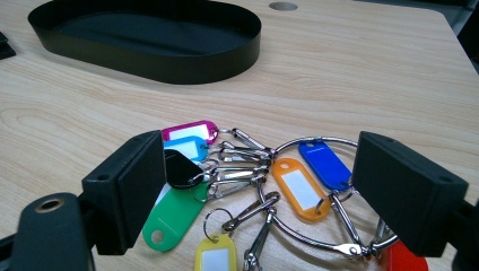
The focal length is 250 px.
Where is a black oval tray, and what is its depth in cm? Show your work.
Pixel: (172, 42)
Edge pixels: (42, 42), (259, 42)
Size in the image = 259 - 42 = 217 px
Physical size ≈ 24.7 cm
Depth = focal length * physical size / size in the image = 250 * 24.7 / 217 = 28.5 cm
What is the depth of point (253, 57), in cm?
26.1
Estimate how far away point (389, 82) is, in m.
0.25
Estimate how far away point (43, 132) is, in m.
0.19
